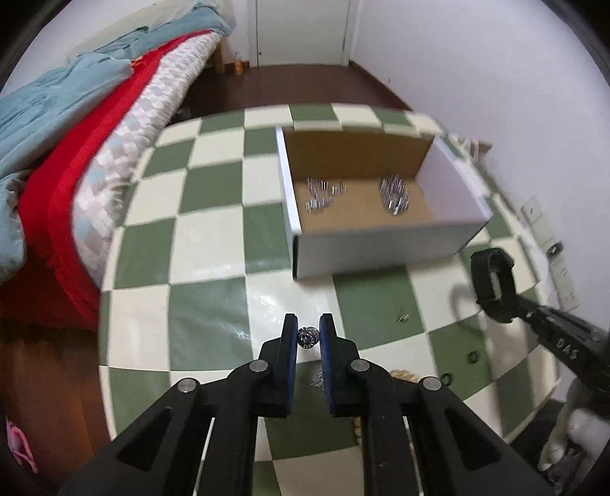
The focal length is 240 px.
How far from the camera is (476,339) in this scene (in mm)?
173

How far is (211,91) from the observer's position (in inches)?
47.61

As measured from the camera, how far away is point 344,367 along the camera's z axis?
0.076 meters

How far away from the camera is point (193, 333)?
0.539ft

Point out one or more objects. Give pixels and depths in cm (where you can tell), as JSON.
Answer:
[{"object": "checkered desk", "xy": [214, 301], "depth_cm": 17.8}, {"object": "open cardboard box", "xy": [381, 244], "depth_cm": 16.0}, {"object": "silver necklace", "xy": [307, 337]}]

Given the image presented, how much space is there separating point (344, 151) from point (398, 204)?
0.266 feet

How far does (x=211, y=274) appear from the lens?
0.188 m

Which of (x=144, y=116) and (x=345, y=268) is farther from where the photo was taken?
(x=144, y=116)

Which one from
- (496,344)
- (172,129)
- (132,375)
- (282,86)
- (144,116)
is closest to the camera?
(132,375)

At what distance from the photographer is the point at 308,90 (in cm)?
122.9

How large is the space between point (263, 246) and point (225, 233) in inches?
1.55

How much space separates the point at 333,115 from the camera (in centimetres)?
31.9

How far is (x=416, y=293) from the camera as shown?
0.192 meters

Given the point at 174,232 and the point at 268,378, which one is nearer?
the point at 268,378

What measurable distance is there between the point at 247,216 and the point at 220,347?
123mm

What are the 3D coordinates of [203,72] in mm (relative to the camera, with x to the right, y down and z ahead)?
(-883, -1592, 1377)

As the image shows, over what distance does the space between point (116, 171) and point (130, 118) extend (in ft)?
0.528

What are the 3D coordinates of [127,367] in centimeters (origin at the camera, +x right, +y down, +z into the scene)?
(-15.6, 9.4, 14.1)
